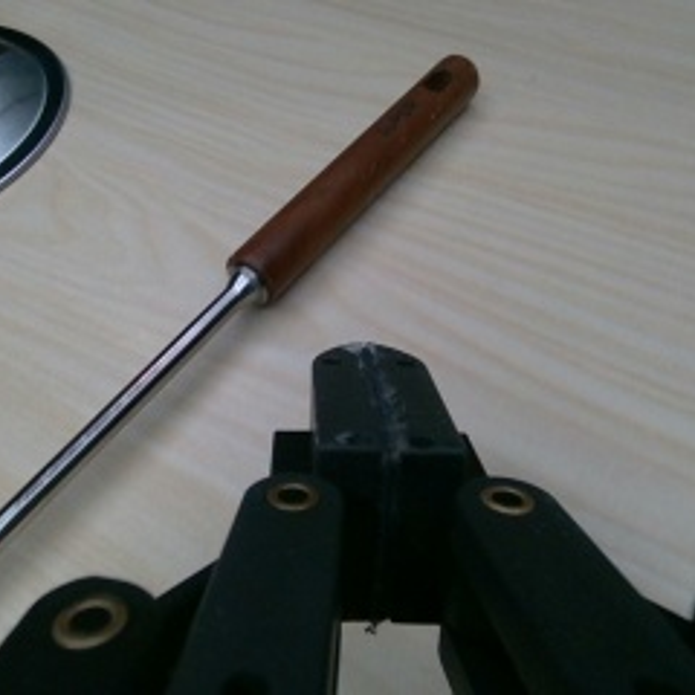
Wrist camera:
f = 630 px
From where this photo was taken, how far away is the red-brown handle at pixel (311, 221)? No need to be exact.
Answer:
Estimated at 0.18 metres.
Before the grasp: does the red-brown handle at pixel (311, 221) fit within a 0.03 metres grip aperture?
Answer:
Yes.
